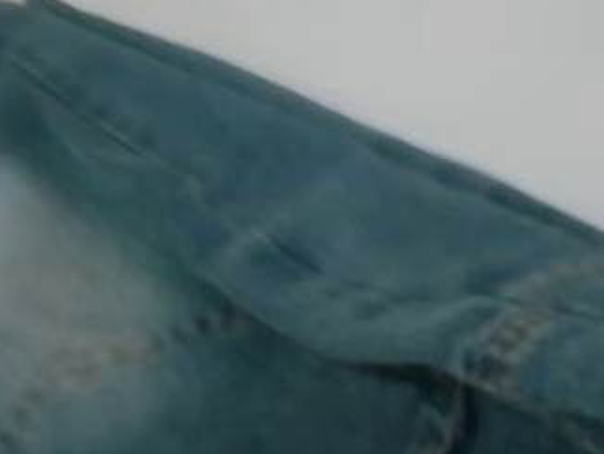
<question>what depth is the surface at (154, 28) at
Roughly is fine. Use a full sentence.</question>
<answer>From where the picture was taken, the surface at (154, 28) is about 20 inches away.</answer>
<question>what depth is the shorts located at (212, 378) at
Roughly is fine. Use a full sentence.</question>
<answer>From where the picture was taken, the shorts located at (212, 378) is about 14 inches away.</answer>
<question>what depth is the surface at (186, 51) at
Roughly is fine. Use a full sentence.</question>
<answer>From where the picture was taken, the surface at (186, 51) is about 18 inches away.</answer>
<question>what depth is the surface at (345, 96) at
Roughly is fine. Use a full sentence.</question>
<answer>From where the picture was taken, the surface at (345, 96) is about 17 inches away.</answer>
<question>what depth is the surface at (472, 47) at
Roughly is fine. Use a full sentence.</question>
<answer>From where the picture was taken, the surface at (472, 47) is about 16 inches away.</answer>
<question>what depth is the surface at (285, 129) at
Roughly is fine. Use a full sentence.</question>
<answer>From where the picture was taken, the surface at (285, 129) is about 16 inches away.</answer>
